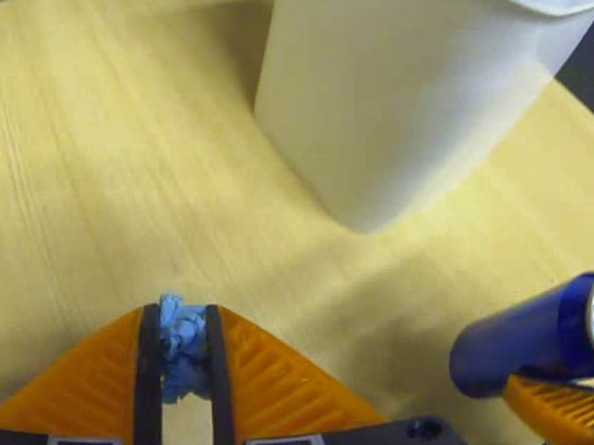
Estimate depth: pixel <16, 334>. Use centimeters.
24.1
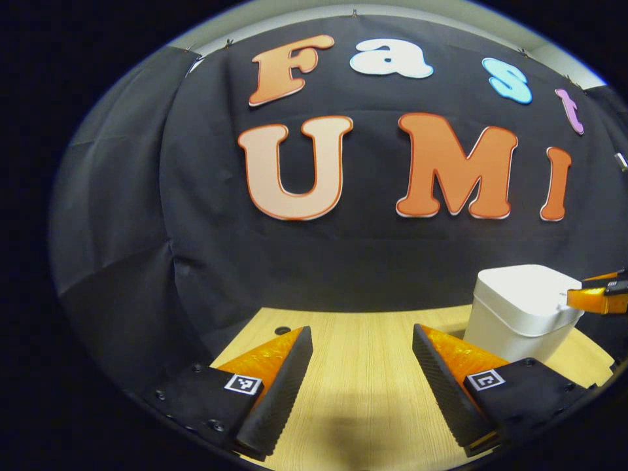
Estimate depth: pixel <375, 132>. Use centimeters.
42.8
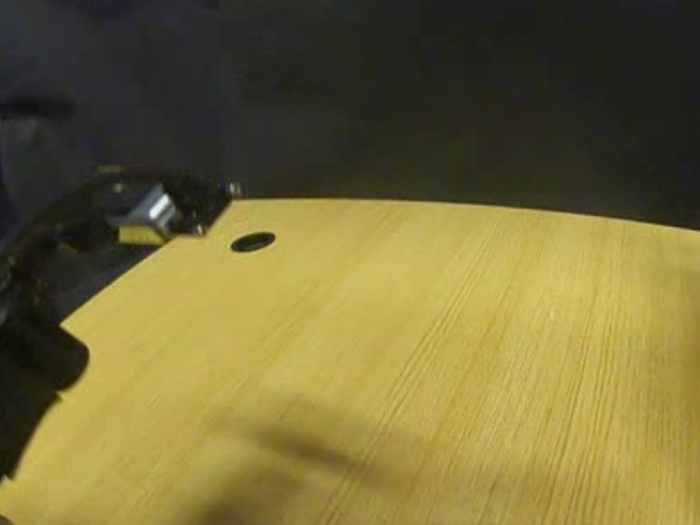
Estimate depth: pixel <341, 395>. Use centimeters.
42.7
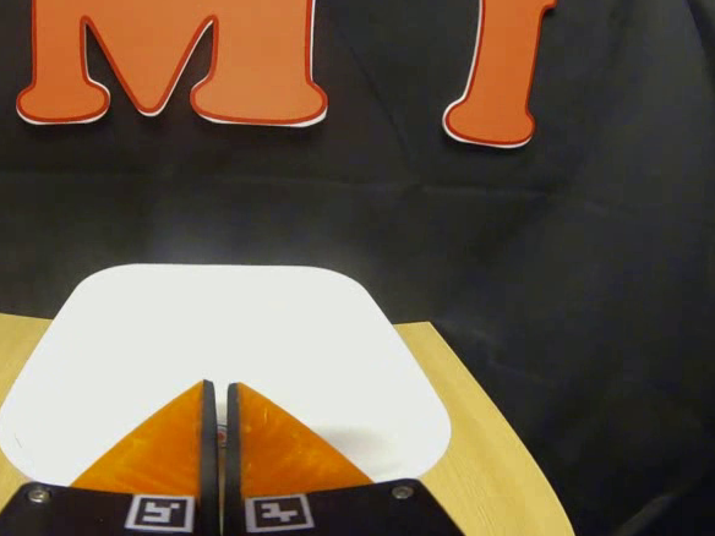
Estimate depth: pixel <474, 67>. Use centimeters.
41.4
